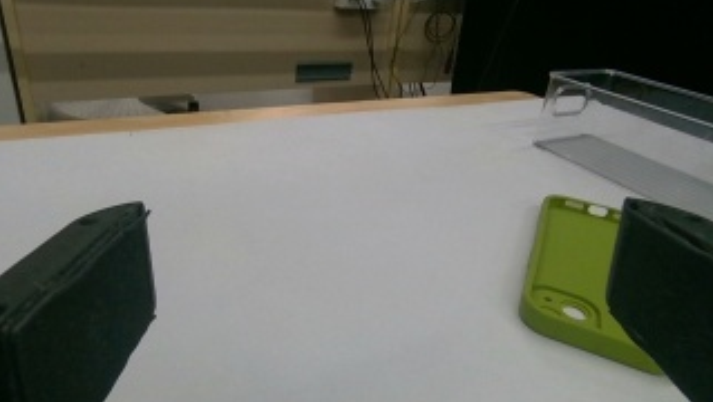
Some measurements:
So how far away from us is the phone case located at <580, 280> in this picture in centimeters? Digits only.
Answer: 29.0
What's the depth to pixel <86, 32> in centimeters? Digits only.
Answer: 123.2
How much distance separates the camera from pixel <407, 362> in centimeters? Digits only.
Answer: 22.0
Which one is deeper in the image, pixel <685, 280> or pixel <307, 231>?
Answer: pixel <307, 231>
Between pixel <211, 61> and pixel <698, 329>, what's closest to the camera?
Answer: pixel <698, 329>
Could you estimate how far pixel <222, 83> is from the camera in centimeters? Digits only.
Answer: 148.9
